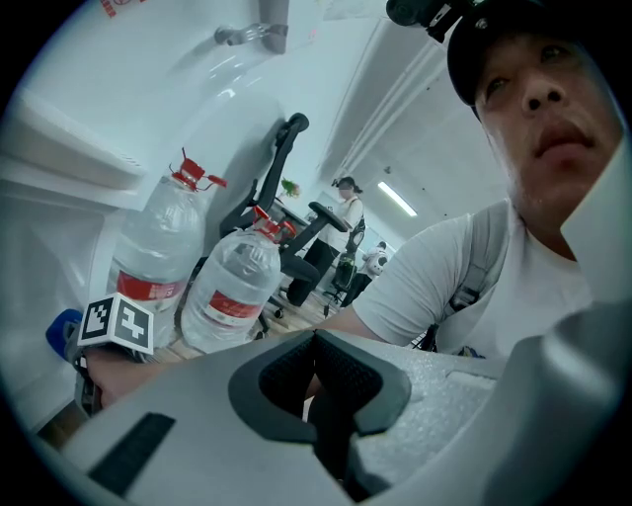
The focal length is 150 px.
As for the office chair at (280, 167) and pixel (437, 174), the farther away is pixel (437, 174).
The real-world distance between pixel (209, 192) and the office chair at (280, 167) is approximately 15.0 inches.
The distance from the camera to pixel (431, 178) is 100.6 inches.
